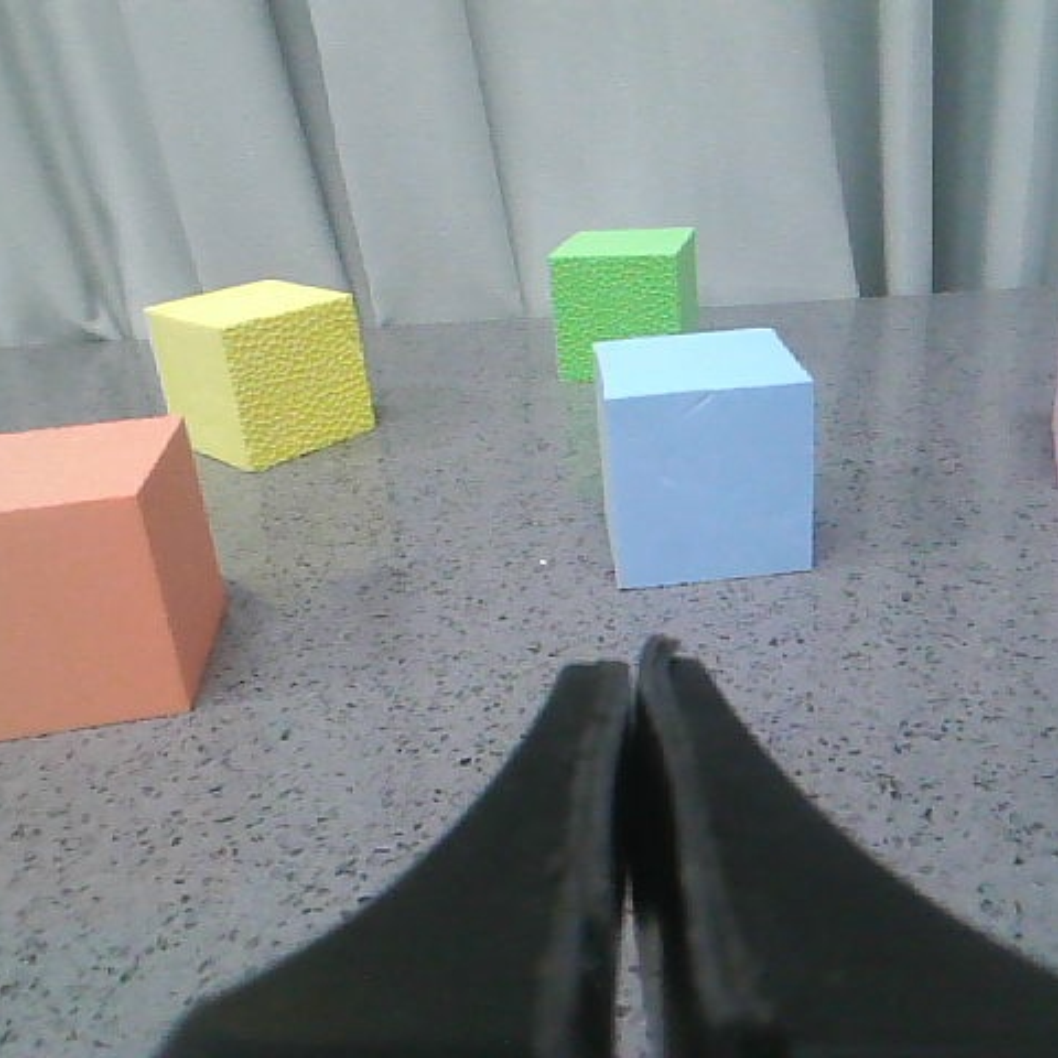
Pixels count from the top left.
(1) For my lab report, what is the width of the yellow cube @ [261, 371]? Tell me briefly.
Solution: The breadth of the yellow cube @ [261, 371] is about 0.08 metres.
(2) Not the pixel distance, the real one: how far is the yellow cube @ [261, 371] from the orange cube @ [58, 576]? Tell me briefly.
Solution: Measured in 3D, the distance from the yellow cube @ [261, 371] to the orange cube @ [58, 576] is 0.18 metres.
